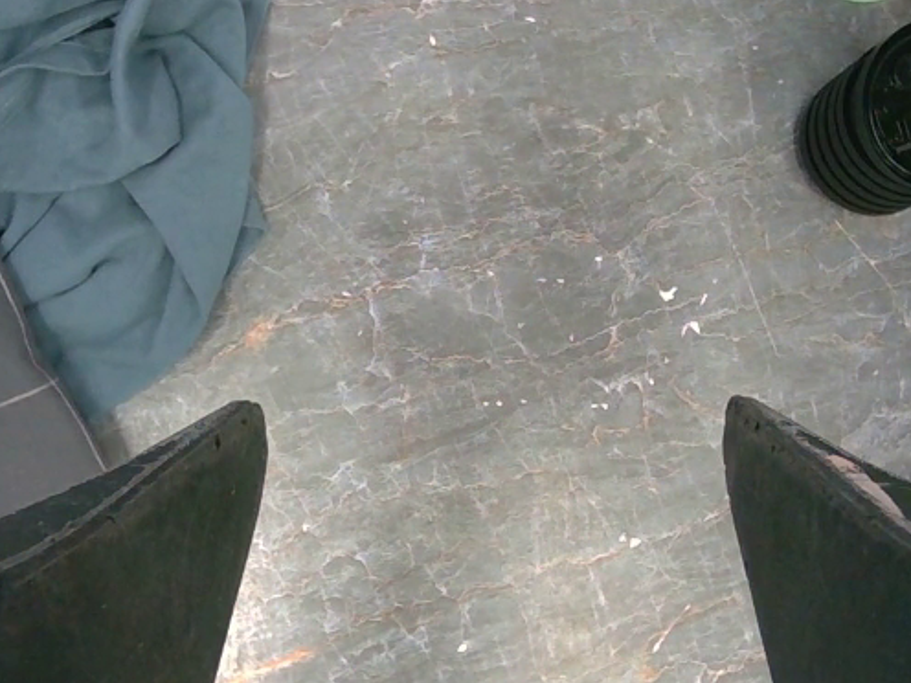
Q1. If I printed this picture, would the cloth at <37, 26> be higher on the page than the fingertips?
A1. yes

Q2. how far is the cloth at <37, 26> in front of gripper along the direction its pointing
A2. 229 mm

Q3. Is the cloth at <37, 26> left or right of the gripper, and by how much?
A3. 194 mm to the left

